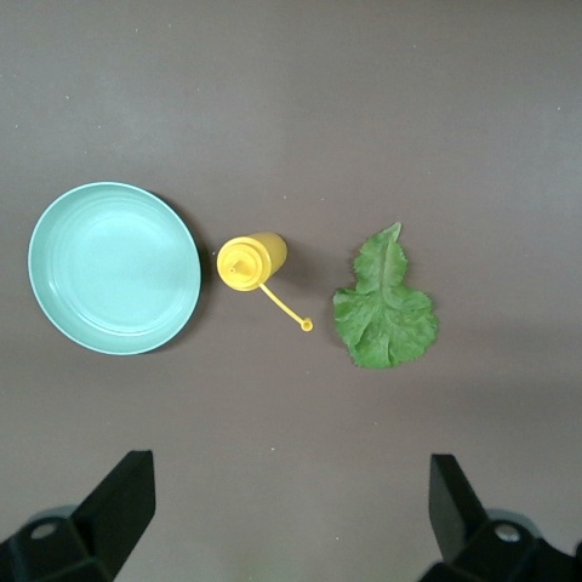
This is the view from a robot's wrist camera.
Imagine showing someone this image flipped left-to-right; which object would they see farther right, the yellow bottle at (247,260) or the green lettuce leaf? the yellow bottle
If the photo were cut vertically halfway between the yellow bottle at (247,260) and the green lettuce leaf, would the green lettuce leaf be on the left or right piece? right
